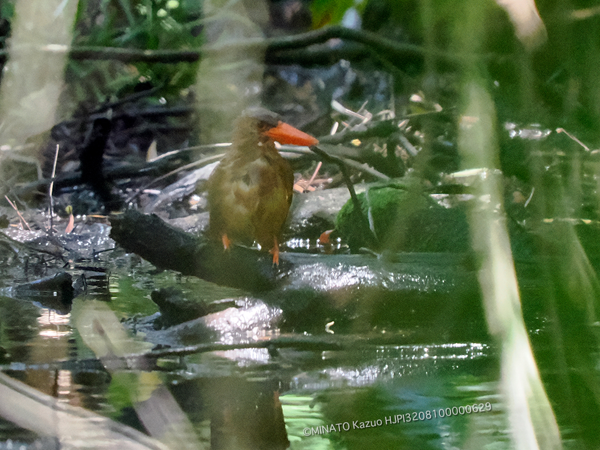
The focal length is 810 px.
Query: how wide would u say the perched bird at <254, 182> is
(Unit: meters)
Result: 0.104 m.
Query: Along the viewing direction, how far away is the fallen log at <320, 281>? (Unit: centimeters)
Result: 100.5 cm.
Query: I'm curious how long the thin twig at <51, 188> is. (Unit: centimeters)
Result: 11.3 cm.
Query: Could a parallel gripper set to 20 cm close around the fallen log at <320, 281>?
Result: Yes.
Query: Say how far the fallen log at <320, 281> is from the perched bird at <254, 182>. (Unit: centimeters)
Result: 15.5 cm.
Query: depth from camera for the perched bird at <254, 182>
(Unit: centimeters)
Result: 104.0 cm.
